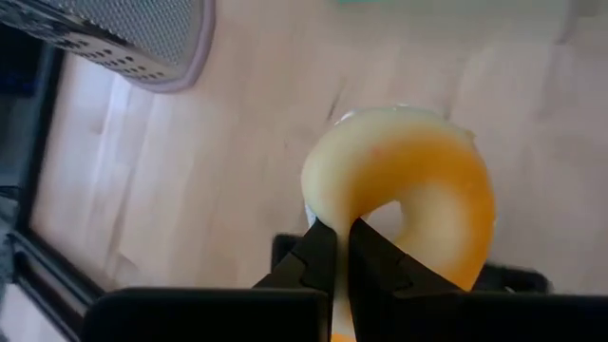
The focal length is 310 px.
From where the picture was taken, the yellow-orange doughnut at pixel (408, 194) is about 11.0 centimetres away.
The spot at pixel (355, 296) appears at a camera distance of 7.9 centimetres.
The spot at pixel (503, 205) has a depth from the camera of 20.1 centimetres.
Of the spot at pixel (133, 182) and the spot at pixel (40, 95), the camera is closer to the spot at pixel (133, 182).
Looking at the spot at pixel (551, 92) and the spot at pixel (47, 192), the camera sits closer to the spot at pixel (551, 92).
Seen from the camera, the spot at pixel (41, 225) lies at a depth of 47.1 centimetres.
